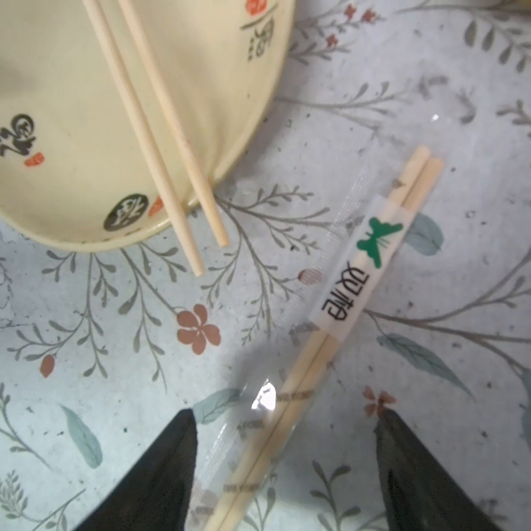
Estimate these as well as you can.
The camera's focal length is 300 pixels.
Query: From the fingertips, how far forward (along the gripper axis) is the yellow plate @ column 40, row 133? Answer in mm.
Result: 72
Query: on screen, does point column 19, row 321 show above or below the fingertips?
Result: above
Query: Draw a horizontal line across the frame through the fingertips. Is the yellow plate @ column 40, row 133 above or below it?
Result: above
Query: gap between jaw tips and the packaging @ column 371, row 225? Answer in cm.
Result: 6.7
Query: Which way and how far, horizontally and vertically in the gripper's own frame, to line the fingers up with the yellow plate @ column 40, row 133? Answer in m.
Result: 0.106 to the left, 0.076 up
